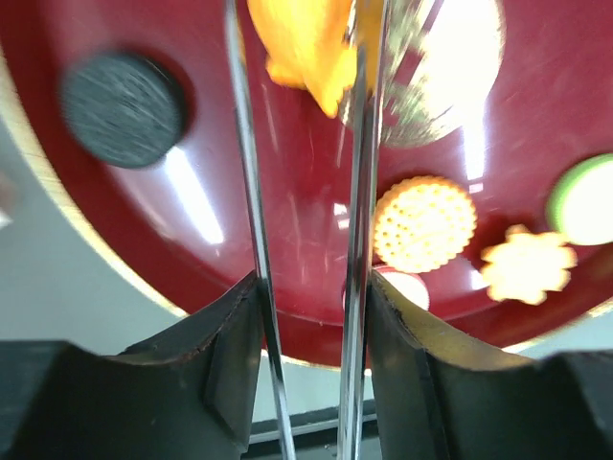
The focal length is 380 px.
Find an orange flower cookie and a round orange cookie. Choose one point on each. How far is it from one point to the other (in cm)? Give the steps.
Orange flower cookie: pixel (527, 267), depth ≈ 18.1 cm
Round orange cookie: pixel (424, 216), depth ≈ 17.0 cm
Offset in the image plane ≈ 5.9 cm
Depth offset = 18.1 - 17.0 = 1.1 cm
Total distance = sqrt(offset in the image plane^2 + depth offset^2) = sqrt(5.9^2 + 1.1^2) = 6.0 cm
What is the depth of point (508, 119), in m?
0.16
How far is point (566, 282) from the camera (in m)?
0.19
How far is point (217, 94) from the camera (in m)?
0.16
